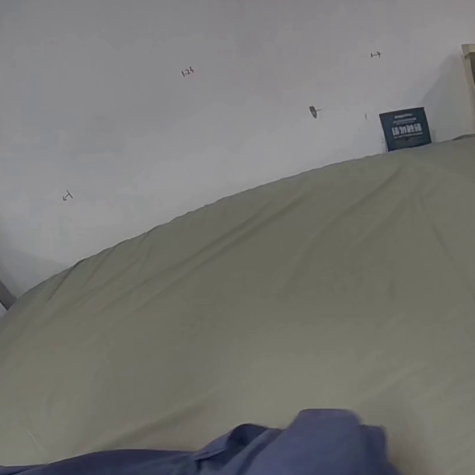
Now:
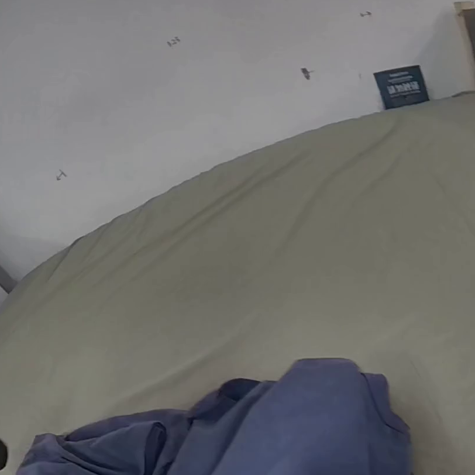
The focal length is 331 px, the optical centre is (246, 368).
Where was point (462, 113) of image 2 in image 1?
[463, 159]
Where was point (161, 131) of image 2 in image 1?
[169, 161]
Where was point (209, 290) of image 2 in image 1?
[211, 330]
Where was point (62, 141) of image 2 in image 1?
[71, 162]
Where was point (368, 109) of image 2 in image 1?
[372, 150]
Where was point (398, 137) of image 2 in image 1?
[399, 182]
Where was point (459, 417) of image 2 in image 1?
[444, 468]
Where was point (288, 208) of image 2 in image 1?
[291, 252]
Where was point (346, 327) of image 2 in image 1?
[342, 378]
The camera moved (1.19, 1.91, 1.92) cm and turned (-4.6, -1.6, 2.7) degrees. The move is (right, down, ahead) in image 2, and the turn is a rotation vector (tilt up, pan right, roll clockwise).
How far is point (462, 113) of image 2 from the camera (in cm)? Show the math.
Same point in image 1: (463, 159)
Lens distortion: too large to triangulate
Depth ≈ 54.6 cm
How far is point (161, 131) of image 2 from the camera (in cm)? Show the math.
Same point in image 1: (169, 161)
Lens distortion: too large to triangulate
Depth ≈ 96.2 cm
